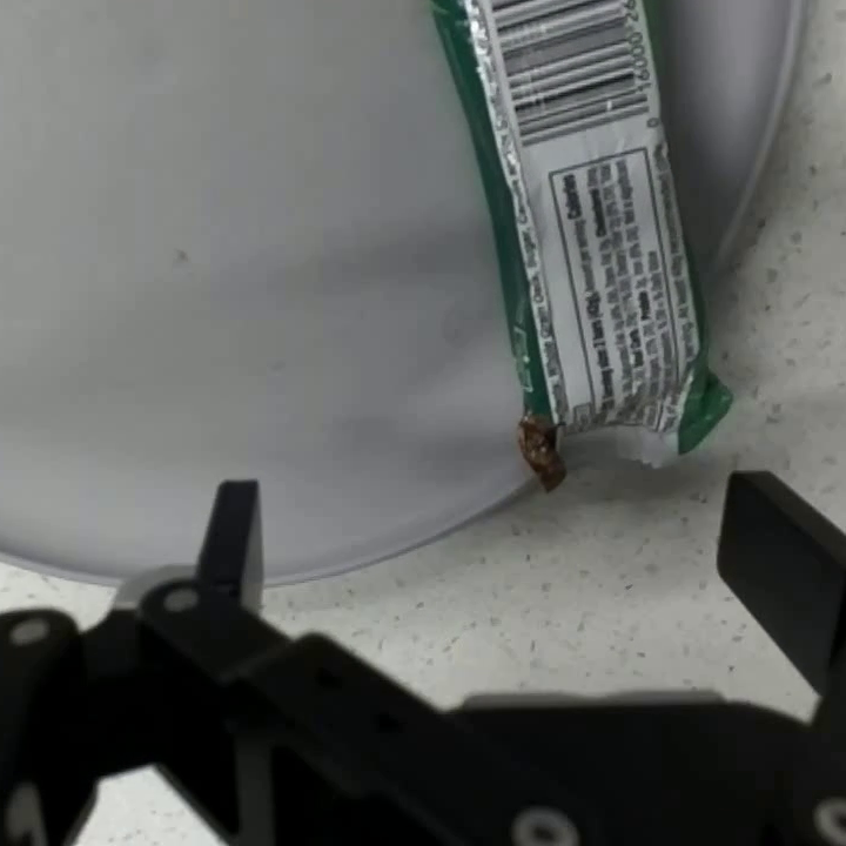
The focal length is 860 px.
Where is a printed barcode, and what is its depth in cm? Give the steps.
Position in the image: (571, 39)
Opposite edges: (507, 72), (645, 53)
Apparent span = sqrt((645 - 507)^2 + (72 - 53)^2) = 139 px
Physical span: about 2.6 cm
Distance = focal length * physical span / apparent span = 860 * 2.6 / 139 = 16.1 cm
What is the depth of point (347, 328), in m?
0.216
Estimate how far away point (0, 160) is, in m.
0.198
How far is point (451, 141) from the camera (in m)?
0.197
